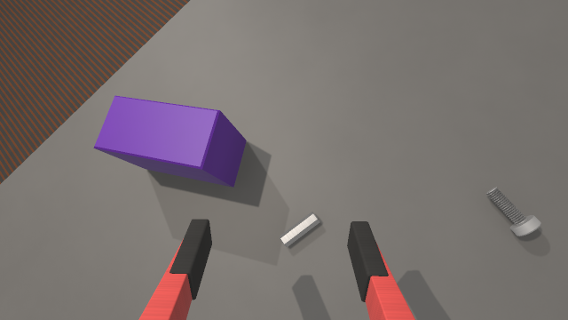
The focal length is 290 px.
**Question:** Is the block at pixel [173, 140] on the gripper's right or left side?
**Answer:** left

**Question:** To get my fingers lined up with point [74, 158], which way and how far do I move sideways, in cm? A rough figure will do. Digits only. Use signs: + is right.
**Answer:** -19

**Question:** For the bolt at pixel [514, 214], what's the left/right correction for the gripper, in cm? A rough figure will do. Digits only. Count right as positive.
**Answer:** +15

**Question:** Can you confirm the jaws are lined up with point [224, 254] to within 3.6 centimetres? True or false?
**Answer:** False

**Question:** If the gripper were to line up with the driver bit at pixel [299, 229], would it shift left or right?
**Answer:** right

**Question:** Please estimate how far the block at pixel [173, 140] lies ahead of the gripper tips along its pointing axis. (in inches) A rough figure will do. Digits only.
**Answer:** 3

